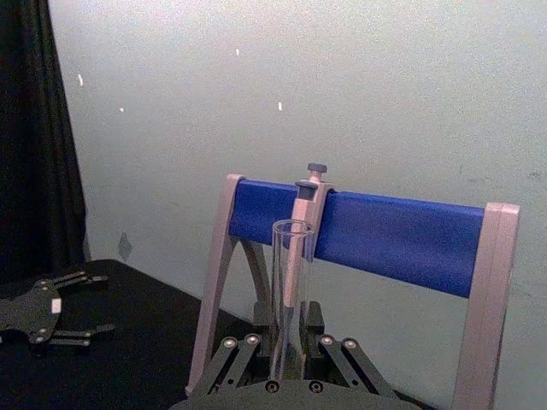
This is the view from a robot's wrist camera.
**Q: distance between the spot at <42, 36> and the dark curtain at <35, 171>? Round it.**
35 cm.

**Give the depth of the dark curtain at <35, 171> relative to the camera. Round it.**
89 cm.

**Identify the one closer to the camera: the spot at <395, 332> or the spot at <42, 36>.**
The spot at <395, 332>.

